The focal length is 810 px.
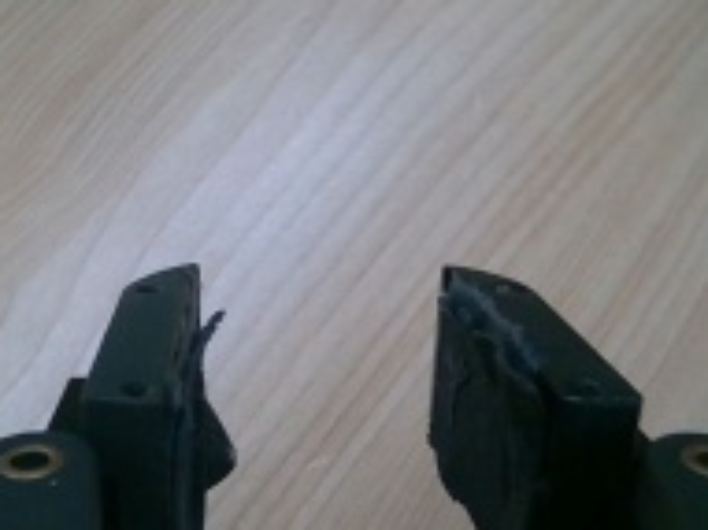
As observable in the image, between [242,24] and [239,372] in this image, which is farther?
[242,24]

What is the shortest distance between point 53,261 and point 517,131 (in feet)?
0.381

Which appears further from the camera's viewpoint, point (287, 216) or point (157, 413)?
point (287, 216)

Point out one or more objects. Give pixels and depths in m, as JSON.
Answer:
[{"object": "pale wooden counter", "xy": [9, 101], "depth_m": 0.182}]

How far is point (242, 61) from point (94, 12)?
0.039 m

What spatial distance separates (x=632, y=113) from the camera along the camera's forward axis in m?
0.218

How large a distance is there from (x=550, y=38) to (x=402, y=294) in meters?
0.085

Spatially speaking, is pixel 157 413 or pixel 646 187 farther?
pixel 646 187

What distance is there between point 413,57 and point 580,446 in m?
0.150

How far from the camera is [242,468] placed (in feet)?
0.533

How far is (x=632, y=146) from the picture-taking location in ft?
0.703

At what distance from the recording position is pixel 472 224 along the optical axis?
196 millimetres

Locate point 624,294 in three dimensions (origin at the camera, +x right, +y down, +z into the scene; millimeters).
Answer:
(62, 7, 196)

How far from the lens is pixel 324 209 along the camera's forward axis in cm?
18.9

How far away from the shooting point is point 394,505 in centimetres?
16.6

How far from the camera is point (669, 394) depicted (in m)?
0.189

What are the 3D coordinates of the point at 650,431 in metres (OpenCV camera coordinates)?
(0.064, 0.037, 0.185)

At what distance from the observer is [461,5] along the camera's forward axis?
22.1cm
